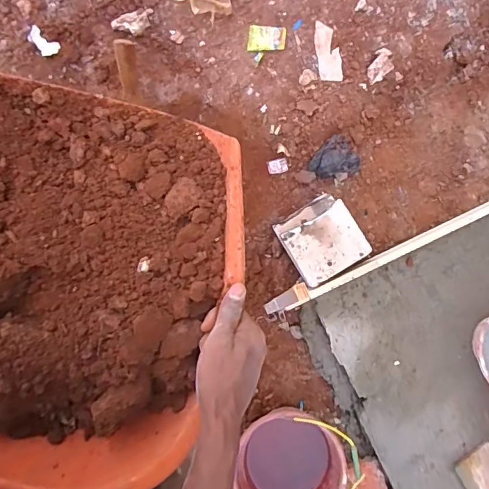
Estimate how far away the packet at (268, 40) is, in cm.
141.6
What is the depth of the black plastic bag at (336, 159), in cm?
138.0
